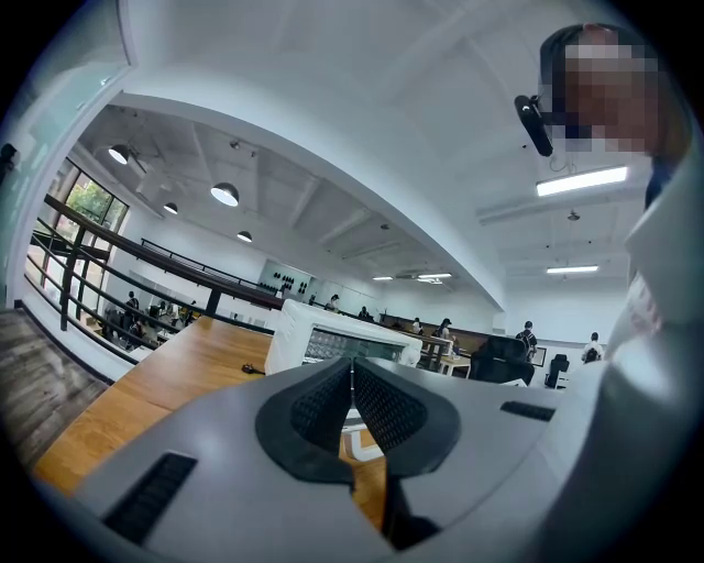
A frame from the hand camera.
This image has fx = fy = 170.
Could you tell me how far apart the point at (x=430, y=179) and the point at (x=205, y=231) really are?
about 6.05 meters

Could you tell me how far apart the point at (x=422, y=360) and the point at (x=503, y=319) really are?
about 3.75 meters

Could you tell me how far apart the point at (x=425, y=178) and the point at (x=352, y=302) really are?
about 4.34 meters

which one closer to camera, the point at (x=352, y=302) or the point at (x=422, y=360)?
the point at (x=422, y=360)

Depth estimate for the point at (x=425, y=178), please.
about 2.02 meters

